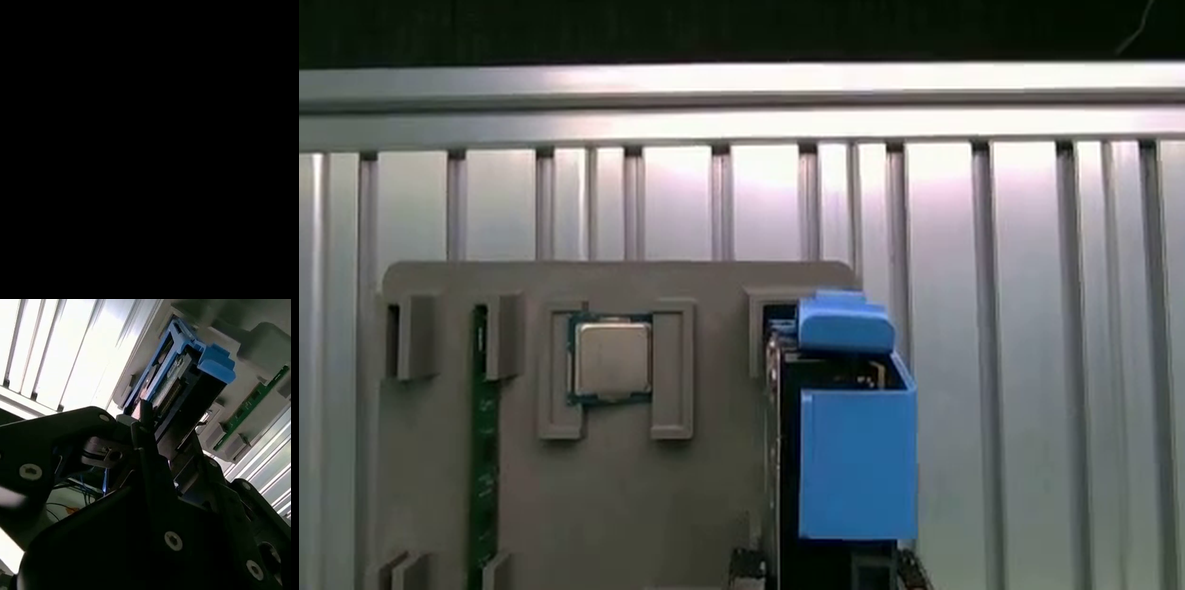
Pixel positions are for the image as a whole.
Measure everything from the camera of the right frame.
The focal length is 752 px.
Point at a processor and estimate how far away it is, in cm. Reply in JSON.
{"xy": [614, 354], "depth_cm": 31.5}
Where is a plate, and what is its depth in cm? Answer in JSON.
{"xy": [670, 526], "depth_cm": 32.1}
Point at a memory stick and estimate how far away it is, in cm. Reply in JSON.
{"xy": [480, 458], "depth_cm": 30.2}
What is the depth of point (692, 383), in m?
0.318
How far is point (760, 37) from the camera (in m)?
1.153
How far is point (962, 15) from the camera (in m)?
1.174
